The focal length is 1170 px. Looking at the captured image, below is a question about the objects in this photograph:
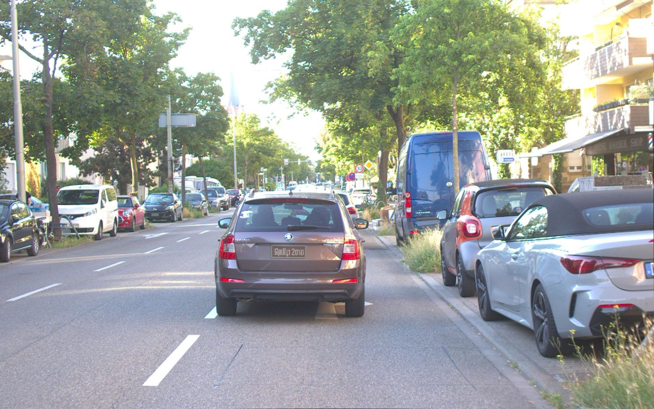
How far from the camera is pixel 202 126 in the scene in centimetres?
6197

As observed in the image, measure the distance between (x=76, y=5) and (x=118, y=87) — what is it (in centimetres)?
478

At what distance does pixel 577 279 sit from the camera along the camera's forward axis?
9.43 metres

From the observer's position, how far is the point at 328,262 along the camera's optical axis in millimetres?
12430

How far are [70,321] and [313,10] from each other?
24817 millimetres

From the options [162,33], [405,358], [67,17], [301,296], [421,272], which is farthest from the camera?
[162,33]

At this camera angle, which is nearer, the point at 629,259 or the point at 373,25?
the point at 629,259

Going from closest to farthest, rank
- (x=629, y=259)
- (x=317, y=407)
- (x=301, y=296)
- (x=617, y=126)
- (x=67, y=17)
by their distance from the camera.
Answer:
(x=317, y=407), (x=629, y=259), (x=301, y=296), (x=67, y=17), (x=617, y=126)

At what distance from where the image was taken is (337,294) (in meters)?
12.3

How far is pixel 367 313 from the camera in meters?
13.1

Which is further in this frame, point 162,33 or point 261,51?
point 162,33

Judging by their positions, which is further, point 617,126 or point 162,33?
point 617,126

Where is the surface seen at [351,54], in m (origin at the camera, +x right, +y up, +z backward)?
(0.82, 4.48, -36.18)

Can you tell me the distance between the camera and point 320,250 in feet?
40.6

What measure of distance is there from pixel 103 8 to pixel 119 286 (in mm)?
20356

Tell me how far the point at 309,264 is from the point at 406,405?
4208mm

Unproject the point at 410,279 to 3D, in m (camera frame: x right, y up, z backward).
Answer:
(1.44, -1.33, -19.59)

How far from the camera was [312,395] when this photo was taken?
8674mm

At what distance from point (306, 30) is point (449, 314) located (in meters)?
27.7

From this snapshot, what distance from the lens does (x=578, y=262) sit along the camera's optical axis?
9522mm

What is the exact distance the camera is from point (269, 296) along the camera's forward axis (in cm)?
1233

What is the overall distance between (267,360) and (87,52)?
1072 inches

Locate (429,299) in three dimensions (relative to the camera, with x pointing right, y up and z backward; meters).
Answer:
(1.46, -1.36, -16.19)
